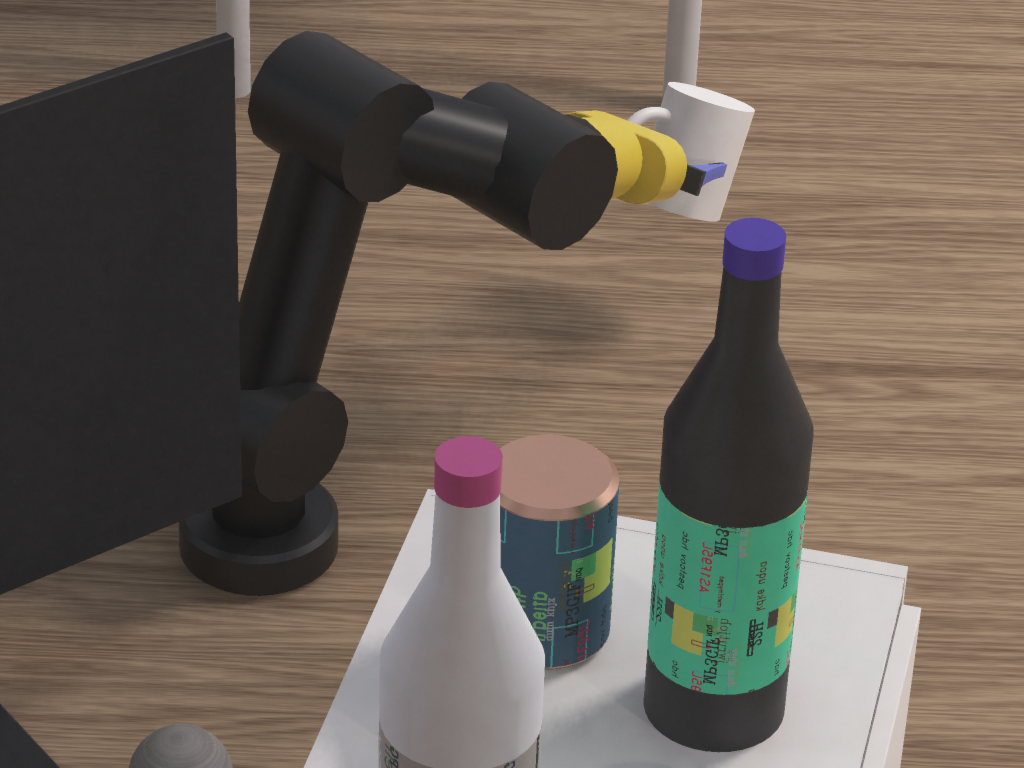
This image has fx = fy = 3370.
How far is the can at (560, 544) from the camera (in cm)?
183.0
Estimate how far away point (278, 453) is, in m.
2.260
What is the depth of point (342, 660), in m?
2.273
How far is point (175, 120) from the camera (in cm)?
201.1
